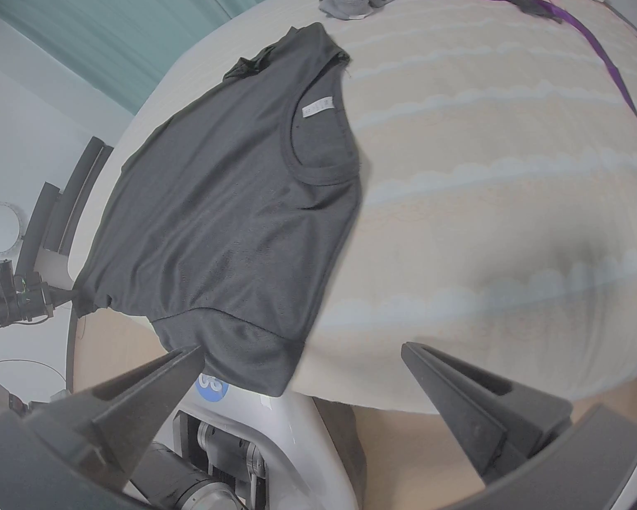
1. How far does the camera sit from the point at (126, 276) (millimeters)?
242 mm.
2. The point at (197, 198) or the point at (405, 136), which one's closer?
The point at (405, 136).
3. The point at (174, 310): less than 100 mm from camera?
Nope.
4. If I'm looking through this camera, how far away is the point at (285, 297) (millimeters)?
144 mm.
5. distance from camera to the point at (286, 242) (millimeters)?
154 mm.
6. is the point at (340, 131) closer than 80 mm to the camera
Nope.
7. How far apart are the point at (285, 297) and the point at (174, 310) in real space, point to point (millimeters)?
131 mm.
